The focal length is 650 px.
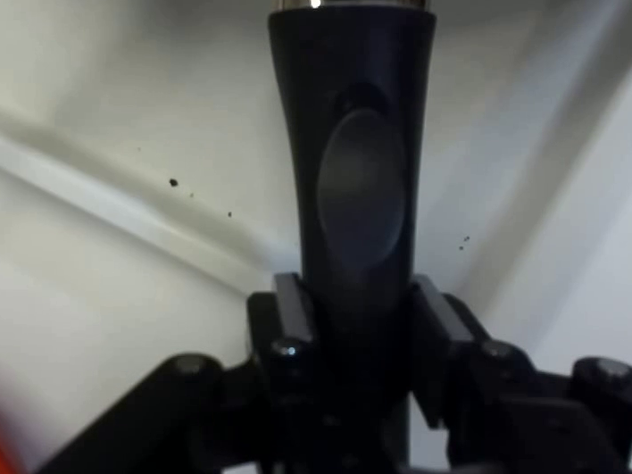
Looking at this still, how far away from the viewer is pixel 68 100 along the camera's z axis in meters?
0.244

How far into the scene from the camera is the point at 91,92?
244mm

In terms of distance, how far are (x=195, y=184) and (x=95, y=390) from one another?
0.318 ft

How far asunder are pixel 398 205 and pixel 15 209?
169 mm

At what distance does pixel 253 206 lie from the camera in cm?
25.1

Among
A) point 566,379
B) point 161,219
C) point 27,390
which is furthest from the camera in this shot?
point 27,390

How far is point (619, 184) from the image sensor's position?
24.8 centimetres

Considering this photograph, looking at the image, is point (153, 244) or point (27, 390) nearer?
point (153, 244)

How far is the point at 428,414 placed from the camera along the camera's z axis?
15.3 centimetres

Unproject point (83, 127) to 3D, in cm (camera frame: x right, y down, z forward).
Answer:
(-9.0, -4.3, 24.6)

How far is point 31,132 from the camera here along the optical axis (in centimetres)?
24.6

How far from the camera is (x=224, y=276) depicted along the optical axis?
0.241 meters

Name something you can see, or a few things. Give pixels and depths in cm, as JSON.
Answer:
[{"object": "black handle", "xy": [357, 140], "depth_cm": 14.9}]

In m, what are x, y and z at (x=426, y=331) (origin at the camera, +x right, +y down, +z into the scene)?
(0.025, 0.022, 0.153)

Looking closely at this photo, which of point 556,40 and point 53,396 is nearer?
point 556,40

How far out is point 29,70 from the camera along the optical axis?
0.796ft

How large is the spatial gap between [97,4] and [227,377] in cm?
17.6

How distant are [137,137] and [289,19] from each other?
0.116 m
